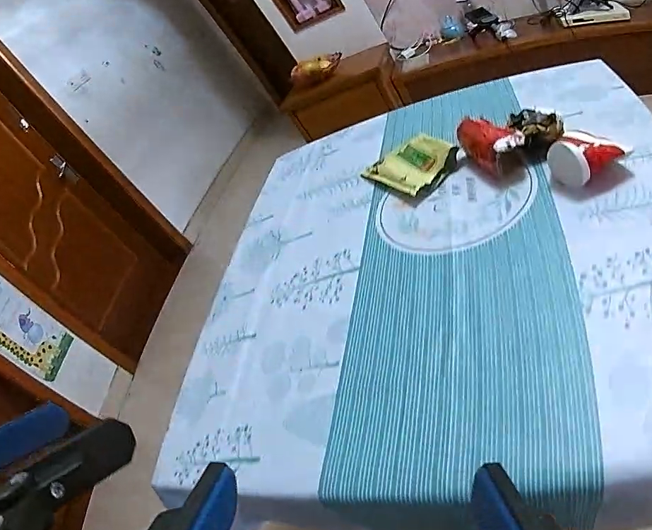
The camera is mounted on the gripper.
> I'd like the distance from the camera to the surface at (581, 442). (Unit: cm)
24.5 cm.
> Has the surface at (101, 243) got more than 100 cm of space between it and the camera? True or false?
True.
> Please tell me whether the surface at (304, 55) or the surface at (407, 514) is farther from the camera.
The surface at (304, 55).
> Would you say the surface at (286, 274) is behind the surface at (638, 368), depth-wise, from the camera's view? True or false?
True.
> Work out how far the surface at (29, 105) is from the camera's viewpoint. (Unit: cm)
185.4 cm.
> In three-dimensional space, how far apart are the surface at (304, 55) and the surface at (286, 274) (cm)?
186.1 cm.
